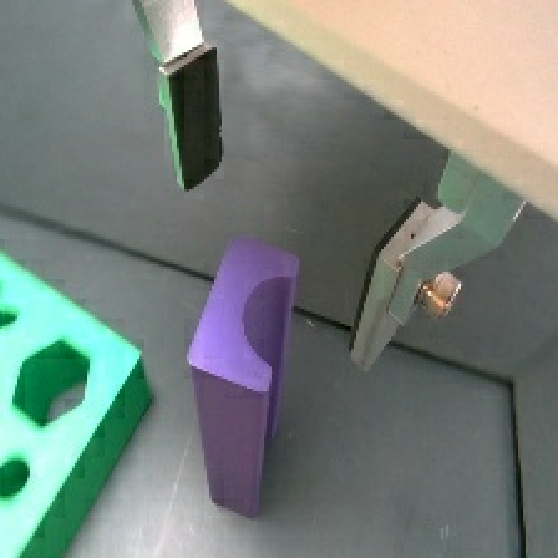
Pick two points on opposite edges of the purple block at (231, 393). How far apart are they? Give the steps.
Real size ≈ 15.3 cm
Endpoints: (216, 503), (253, 239)
Size in pixels = √((253 − 216)² + (503 − 239)²) = 267 px
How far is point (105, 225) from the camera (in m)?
0.379
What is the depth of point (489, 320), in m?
0.322
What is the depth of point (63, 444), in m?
0.247
